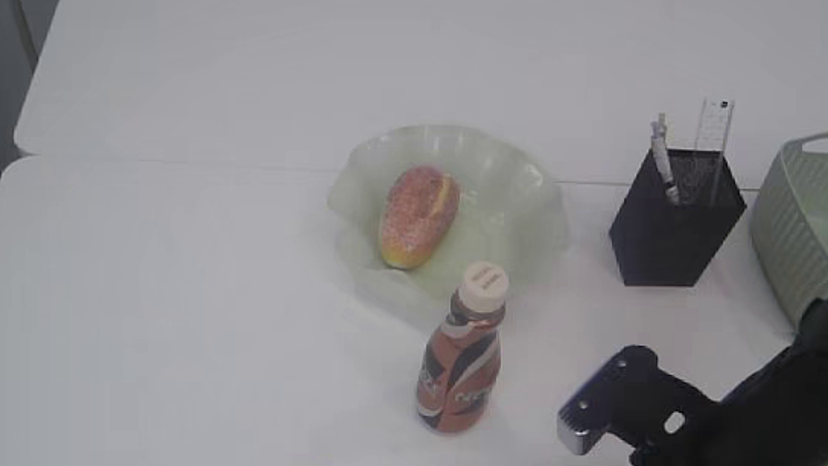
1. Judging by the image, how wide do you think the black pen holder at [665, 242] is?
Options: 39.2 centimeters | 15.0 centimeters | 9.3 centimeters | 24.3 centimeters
9.3 centimeters
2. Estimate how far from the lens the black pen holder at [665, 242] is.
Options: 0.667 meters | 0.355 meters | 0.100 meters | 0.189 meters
0.667 meters
